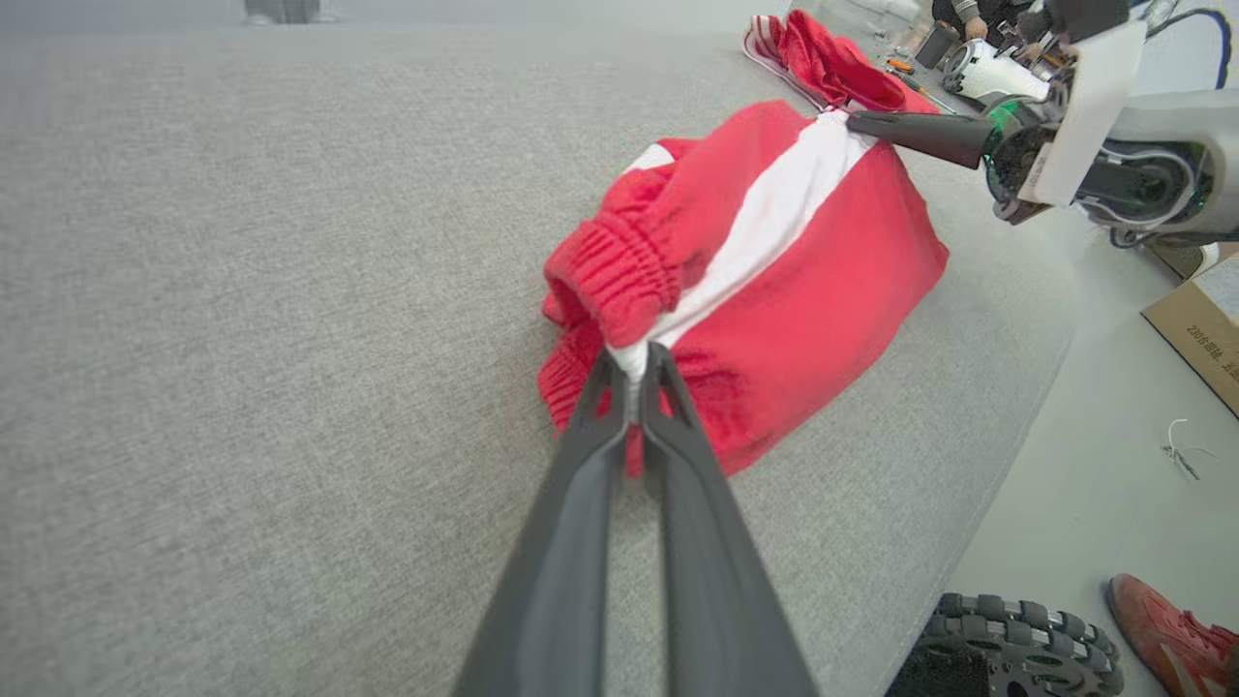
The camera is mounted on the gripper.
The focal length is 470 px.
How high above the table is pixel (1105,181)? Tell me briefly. Relative to the table, the height of pixel (1105,181) is 4 inches.
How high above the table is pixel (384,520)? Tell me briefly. Pixel (384,520) is 0 inches above the table.
